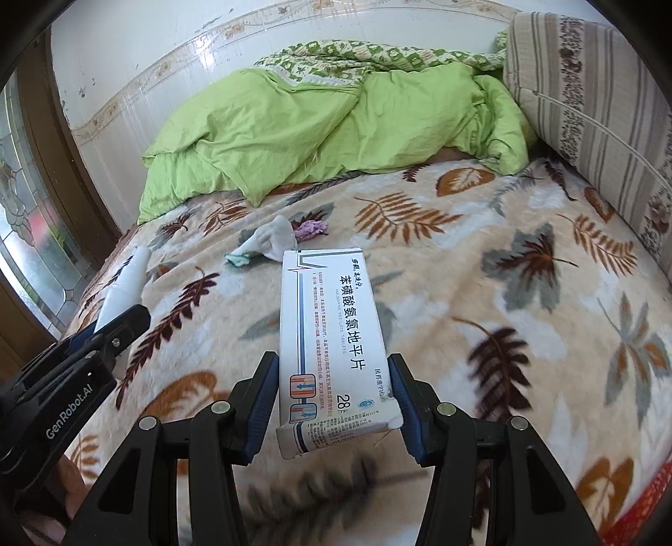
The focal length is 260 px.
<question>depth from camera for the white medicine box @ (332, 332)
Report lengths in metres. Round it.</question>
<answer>0.12</answer>
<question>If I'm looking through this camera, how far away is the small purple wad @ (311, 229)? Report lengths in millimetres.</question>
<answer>349</answer>
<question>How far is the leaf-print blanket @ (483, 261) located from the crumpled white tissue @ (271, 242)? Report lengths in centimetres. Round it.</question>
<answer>25</answer>
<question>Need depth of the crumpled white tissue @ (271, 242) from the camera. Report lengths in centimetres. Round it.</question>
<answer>31</answer>
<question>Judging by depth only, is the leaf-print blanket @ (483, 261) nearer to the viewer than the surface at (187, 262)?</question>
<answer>Yep</answer>
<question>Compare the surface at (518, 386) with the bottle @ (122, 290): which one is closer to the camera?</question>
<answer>bottle @ (122, 290)</answer>
